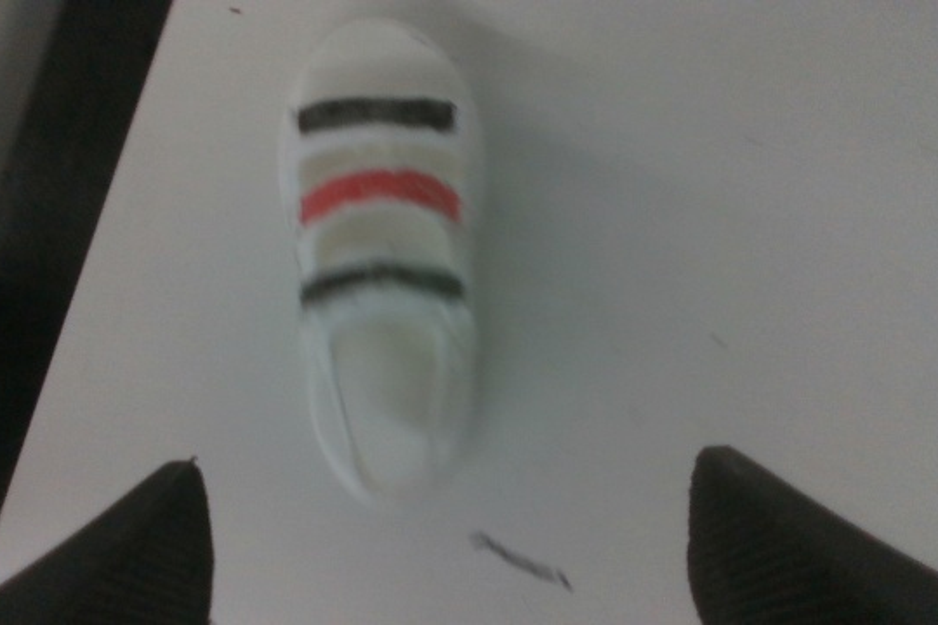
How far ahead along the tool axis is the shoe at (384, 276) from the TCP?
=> 8.0 centimeters
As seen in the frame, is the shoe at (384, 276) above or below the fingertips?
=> above
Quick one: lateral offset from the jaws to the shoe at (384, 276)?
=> 1.4 centimeters to the left
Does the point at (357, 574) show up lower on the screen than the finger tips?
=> yes
